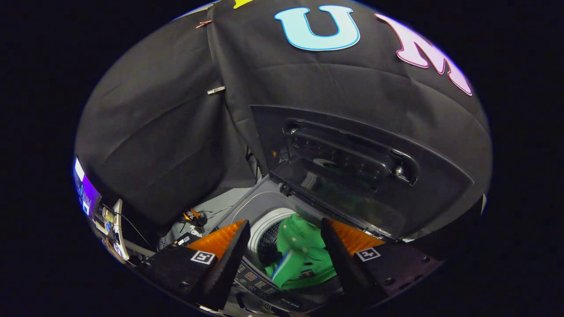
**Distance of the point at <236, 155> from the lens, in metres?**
1.081 m

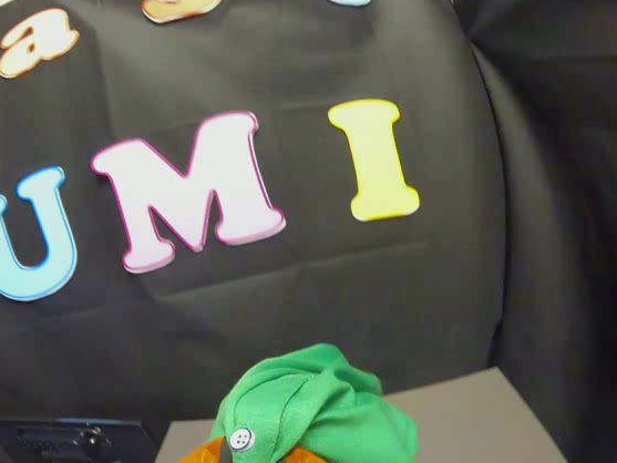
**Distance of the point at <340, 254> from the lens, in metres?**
0.788 m

